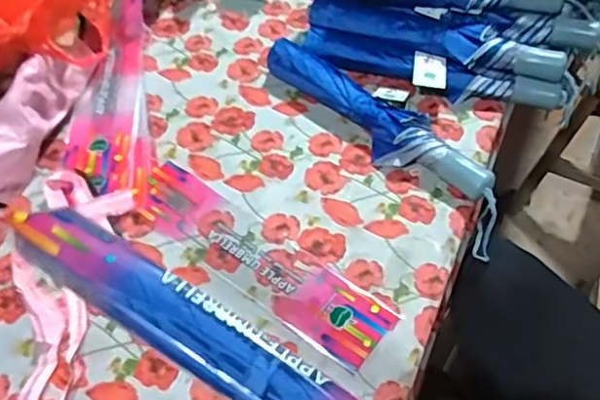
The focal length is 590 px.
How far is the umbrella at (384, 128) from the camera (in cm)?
71.0
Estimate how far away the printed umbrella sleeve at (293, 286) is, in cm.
61.6
